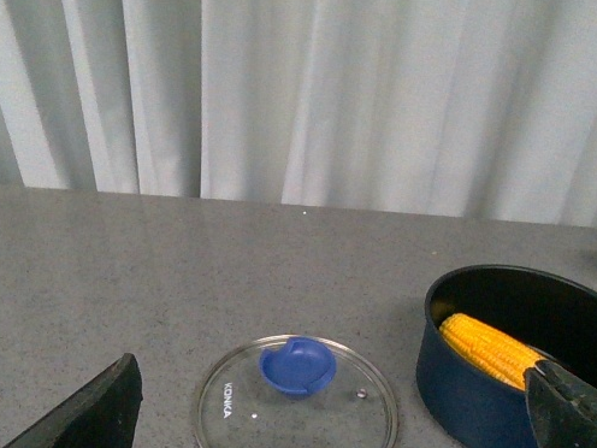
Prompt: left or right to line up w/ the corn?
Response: right

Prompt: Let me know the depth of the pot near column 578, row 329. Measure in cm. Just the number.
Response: 42.2

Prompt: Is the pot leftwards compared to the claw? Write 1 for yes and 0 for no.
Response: 0

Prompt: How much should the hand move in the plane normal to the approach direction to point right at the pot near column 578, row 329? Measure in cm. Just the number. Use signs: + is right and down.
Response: (25.2, 18.5)

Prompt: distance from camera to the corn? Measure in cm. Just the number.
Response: 37.6

